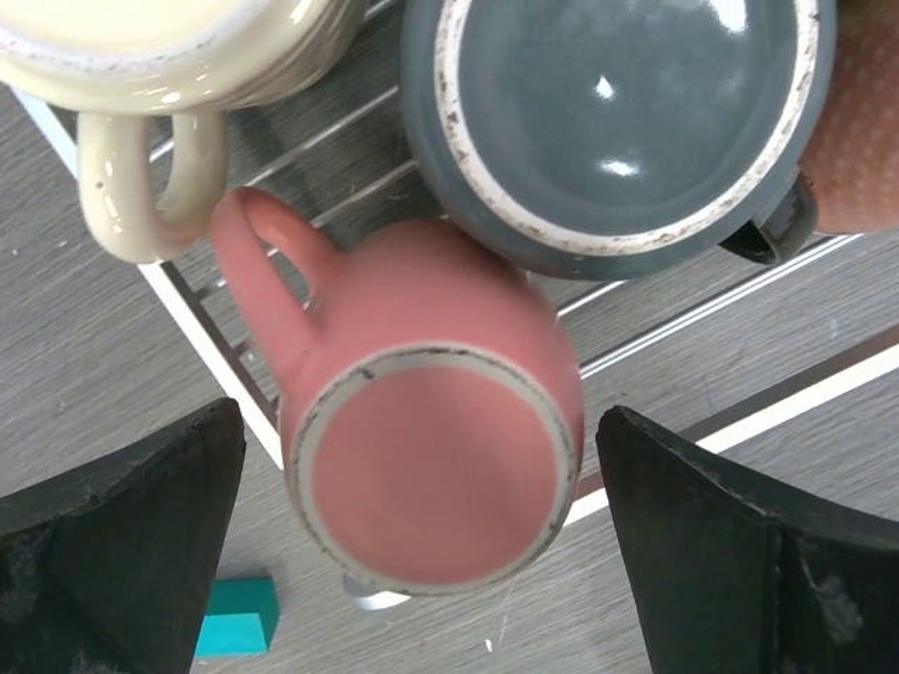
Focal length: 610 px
side offset the teal block: 3 inches left.
depth at the teal block: 11 inches.
